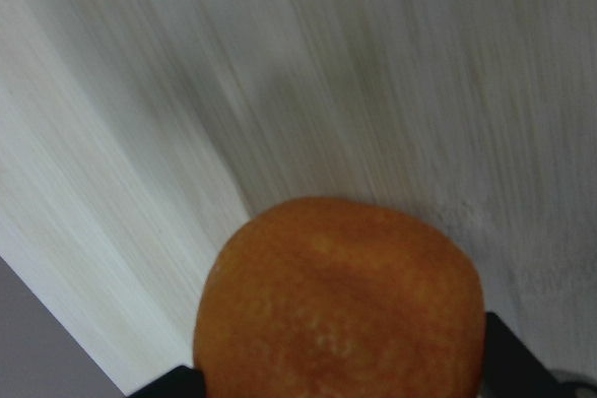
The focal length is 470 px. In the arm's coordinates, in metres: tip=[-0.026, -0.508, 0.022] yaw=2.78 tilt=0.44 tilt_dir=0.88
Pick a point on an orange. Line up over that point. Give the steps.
Orange: pixel (335, 299)
Going straight down, the gripper lands at: (325, 290)
Error right in the image ≈ 0.005 m
Error up in the image ≈ 0.044 m
Image right, in the arm's axes = (cos(yaw), sin(yaw)) = (cos(2.78), sin(2.78)) = (-0.935, 0.354)
Image up, in the arm's axes = (-sin(yaw), cos(yaw)) = (-0.354, -0.935)
Move = error right · image right + error up · image up = 0.005 · (-0.935, 0.354) + 0.044 · (-0.354, -0.935) = (-0.020, -0.039) m
Goal = tip + move = (-0.026, -0.508) + (-0.020, -0.039) = (-0.046, -0.547) m
Length of the move = √((-0.020)² + (-0.039)²) = 0.044 m
Lined up before the move (within 0.02 m)? 0.044 ≥ 0.02, so no
